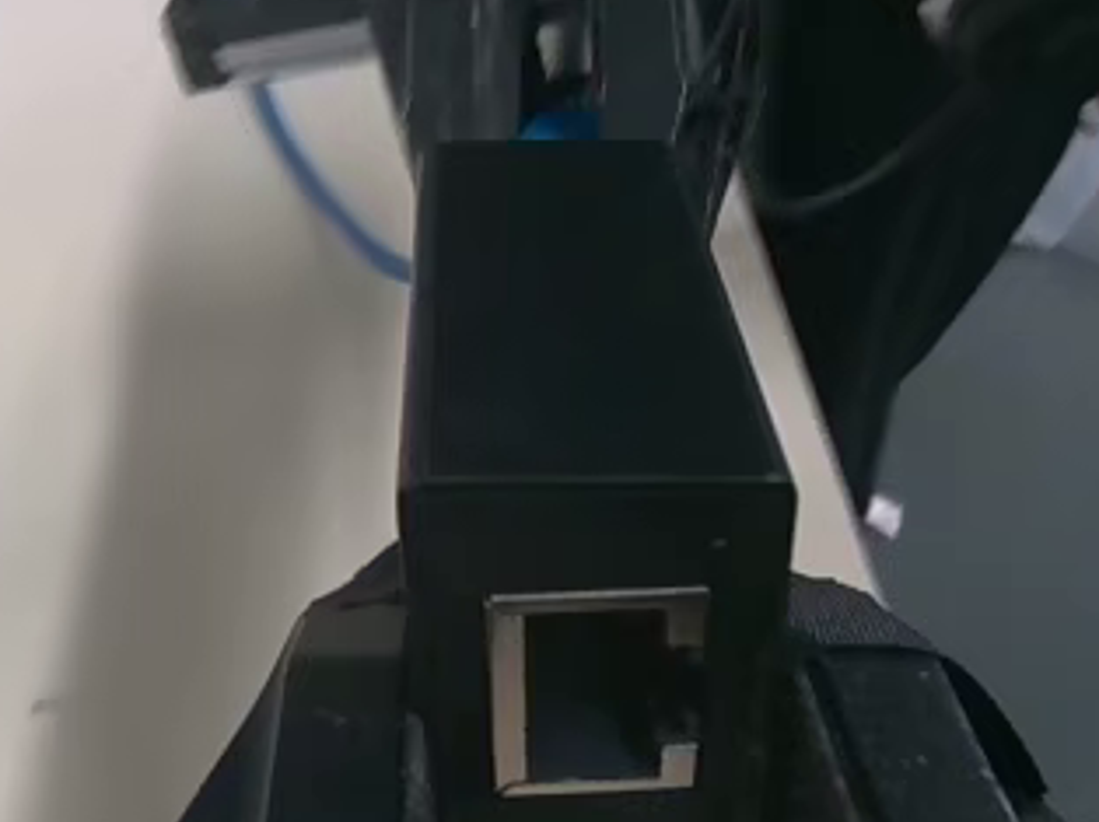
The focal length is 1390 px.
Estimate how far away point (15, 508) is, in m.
0.256
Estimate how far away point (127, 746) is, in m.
0.221
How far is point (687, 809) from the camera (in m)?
0.077
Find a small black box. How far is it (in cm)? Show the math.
Position in the image: (596, 494)
Edges: (411, 647), (771, 647)
Size in pixels = 771 - 411 = 360 px
True size ≈ 1.9 cm
Depth = focal length × true size / size in pixels = 1390 × 1.9 / 360 = 7.3 cm
